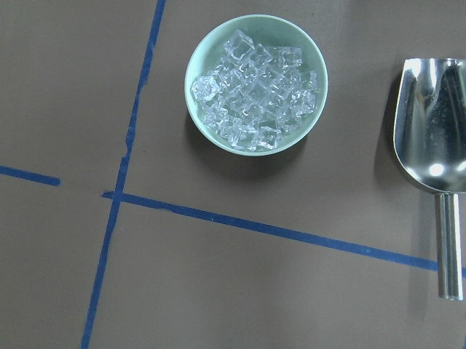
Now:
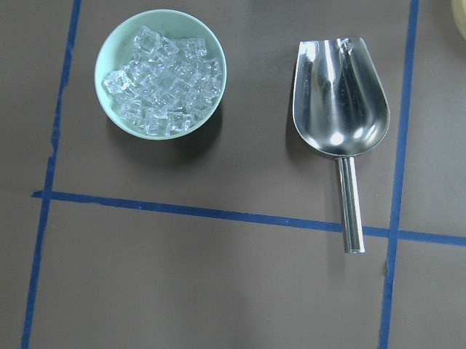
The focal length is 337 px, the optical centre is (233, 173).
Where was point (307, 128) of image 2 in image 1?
[405, 154]
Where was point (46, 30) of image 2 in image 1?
[128, 24]
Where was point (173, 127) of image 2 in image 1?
[261, 143]
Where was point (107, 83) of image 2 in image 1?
[195, 89]
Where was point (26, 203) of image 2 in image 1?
[96, 202]
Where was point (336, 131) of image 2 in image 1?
[436, 160]
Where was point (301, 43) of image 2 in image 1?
[406, 60]
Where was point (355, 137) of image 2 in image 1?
[459, 169]
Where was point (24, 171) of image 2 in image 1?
[96, 170]
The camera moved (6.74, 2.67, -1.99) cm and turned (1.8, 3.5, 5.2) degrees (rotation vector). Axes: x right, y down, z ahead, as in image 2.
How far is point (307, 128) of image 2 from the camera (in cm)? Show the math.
Same point in image 1: (405, 154)
Lens distortion: small
With the camera's turn undone = (405, 154) rotated by (-1.8, -3.5, -5.2) degrees = (378, 151)
Disparity in x = 378 − 307 = 71 px
Pixels from centre = 378 − 233 = 145 px
Depth = (focal length × move right − pixels from centre × move ahead) ÷ disparity = (337 × 6.74 − 145 × (-1.99)) ÷ 71 = (2271.38 − (-288.55)) ÷ 71 = 2559.93 ÷ 71 = 36.1 cm
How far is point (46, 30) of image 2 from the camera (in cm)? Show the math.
Same point in image 1: (128, 24)
Lens distortion: small
With the camera's turn undone = (128, 24) rotated by (-1.8, -3.5, -5.2) degrees = (94, 44)
Disparity in x = 94 − 46 = 48 px
Pixels from centre = 94 − 233 = -139 px
Depth = (focal length × move right − pixels from centre × move ahead) ÷ disparity = (337 × 6.74 − (-139) × (-1.99)) ÷ 48 = (2271.38 − 276.61) ÷ 48 = 1994.77 ÷ 48 = 41.6 cm
